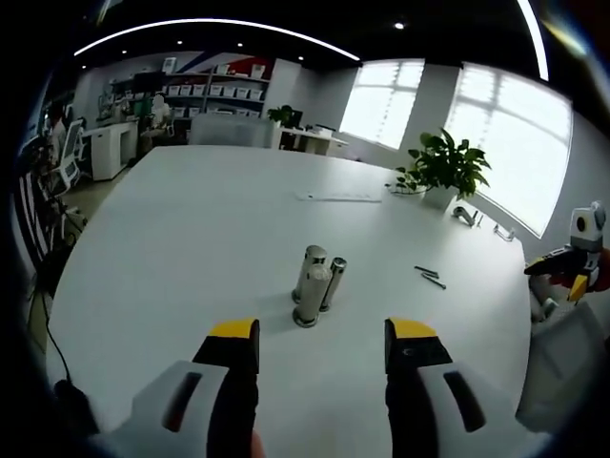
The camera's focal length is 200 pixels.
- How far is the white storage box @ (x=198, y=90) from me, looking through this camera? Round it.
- 3.14 m
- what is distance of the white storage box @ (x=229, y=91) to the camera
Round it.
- 3.53 m
